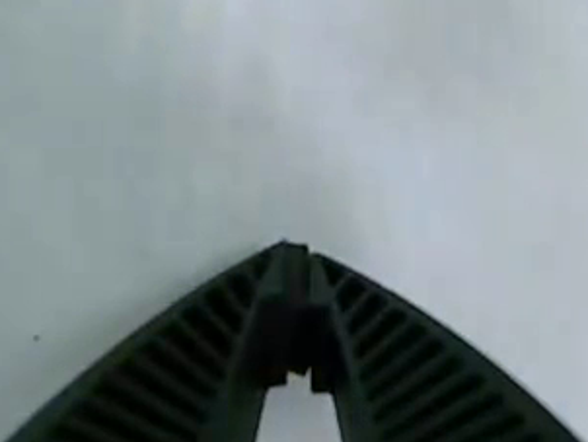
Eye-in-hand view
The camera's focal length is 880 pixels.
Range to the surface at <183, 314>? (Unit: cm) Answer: It's roughly 11.5 cm from the lens.
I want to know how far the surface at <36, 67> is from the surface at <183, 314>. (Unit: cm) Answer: Straight line: 4.5 cm.
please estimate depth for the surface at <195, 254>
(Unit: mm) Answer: Roughly 133 mm.
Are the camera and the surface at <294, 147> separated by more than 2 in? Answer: Yes.
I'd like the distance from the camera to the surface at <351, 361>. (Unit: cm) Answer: I'd estimate 10.5 cm.
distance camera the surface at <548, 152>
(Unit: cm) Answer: I'd say 12.1 cm.
